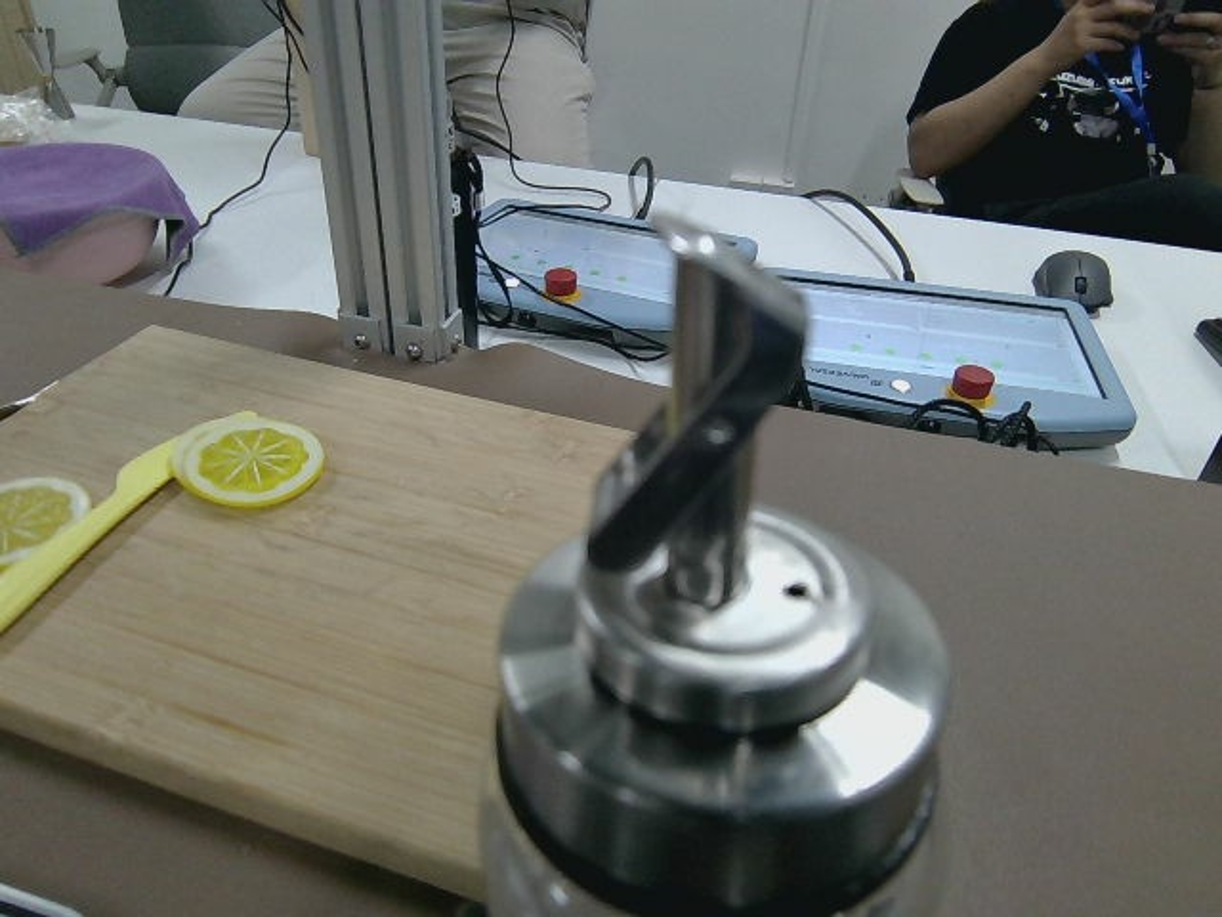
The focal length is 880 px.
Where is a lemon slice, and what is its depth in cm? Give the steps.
Position in the image: (243, 459)
Opposite edges: (172, 461), (323, 461)
Apparent span = 323 - 172 = 151 px
Physical span ~ 6.4 cm
Distance from the camera = focal length * physical span / apparent span = 880 * 6.4 / 151 = 37.3 cm
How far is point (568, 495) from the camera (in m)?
0.40
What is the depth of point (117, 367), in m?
0.47
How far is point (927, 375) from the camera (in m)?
0.69
